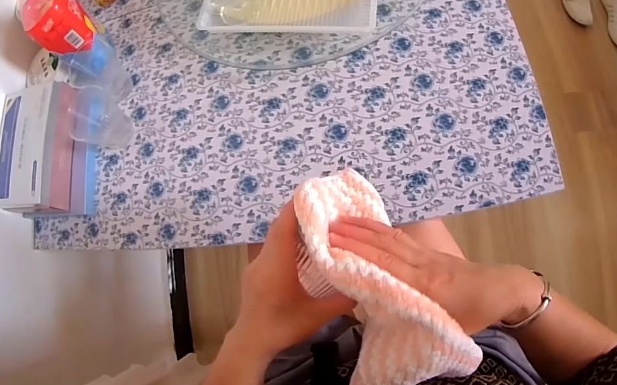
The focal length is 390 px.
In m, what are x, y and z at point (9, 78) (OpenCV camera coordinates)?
(-0.510, -0.163, 0.488)

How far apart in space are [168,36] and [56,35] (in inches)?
7.26

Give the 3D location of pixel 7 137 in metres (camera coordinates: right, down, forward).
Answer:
(-0.476, -0.061, 0.469)

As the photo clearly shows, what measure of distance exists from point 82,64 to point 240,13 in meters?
0.262

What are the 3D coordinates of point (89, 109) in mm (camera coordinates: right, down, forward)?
(-338, -113, 517)

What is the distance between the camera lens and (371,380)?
0.270 m

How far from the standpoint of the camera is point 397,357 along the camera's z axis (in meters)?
0.253

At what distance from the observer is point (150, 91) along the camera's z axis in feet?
1.763

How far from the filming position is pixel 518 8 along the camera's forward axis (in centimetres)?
110.8

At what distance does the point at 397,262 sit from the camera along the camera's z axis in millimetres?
270

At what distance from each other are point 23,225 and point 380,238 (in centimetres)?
58.4

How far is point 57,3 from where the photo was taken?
406 millimetres

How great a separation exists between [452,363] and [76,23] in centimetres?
60.1

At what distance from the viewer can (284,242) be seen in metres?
0.295

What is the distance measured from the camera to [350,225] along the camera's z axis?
0.309 m

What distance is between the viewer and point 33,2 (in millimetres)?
424
